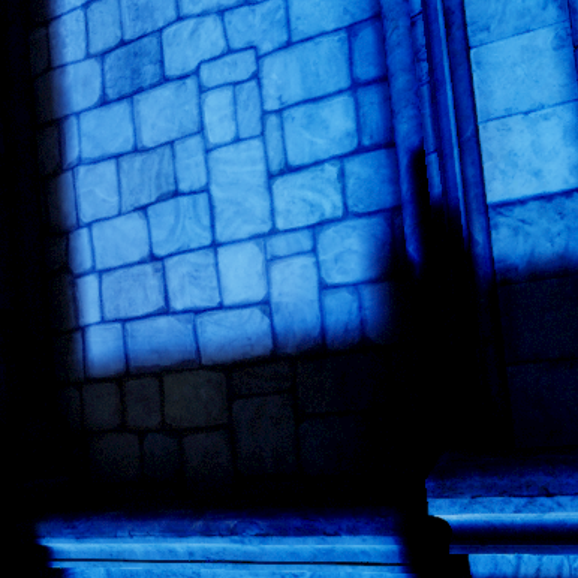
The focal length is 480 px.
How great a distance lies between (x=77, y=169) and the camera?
3.36 m

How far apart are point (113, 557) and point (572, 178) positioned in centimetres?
287

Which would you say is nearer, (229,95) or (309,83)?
(309,83)

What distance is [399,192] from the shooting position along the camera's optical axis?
97.7 inches

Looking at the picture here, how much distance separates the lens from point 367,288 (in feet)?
8.11

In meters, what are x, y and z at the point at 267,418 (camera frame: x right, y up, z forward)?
(-0.11, -0.72, 2.58)

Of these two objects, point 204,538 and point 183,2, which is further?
point 183,2

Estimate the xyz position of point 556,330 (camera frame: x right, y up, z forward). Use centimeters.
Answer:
(104, -16, 175)

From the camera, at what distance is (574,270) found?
1763 millimetres

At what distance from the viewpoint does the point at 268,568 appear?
7.06 ft

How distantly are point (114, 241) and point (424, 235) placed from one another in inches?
75.2

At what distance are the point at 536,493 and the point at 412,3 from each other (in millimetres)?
2208

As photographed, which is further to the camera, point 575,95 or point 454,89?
point 454,89

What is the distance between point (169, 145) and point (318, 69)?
0.97m

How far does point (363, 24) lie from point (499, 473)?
92.6 inches

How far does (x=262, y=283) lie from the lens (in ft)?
8.91

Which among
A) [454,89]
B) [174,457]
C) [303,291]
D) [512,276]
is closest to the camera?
[512,276]

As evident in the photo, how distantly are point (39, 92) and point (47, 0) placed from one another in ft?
1.94

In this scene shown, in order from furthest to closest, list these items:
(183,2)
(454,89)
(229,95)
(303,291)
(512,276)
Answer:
(183,2) → (229,95) → (303,291) → (454,89) → (512,276)

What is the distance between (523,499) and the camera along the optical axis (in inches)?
55.7

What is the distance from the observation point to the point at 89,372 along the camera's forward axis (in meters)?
3.11

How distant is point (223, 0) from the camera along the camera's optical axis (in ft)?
10.1

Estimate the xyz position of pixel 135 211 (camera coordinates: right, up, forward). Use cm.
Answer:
(-90, 43, 313)
